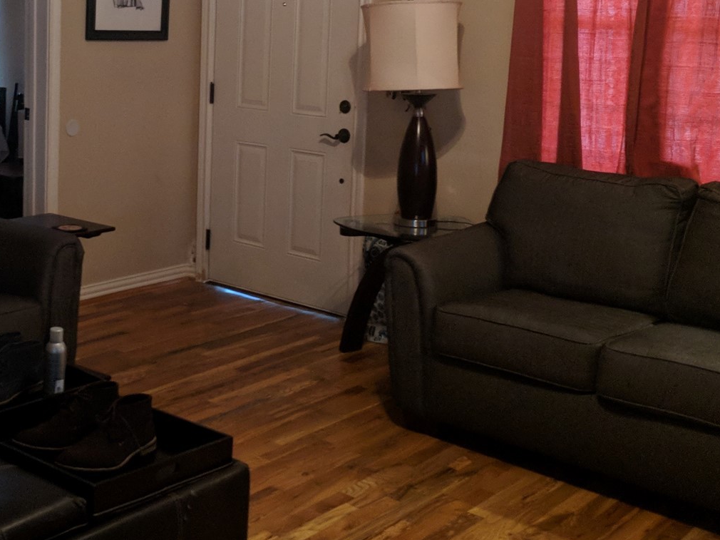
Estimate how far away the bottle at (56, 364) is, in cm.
308.7
